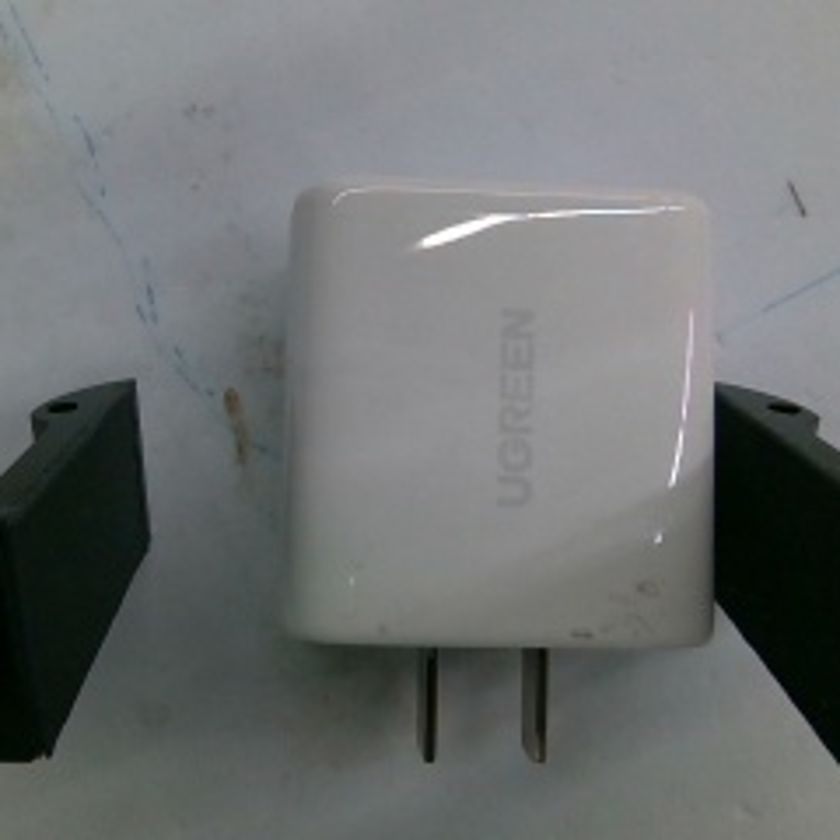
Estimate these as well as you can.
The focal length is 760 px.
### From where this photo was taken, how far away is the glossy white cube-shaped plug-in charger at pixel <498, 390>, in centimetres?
8.1

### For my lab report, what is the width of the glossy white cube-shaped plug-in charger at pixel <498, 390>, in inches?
1.7

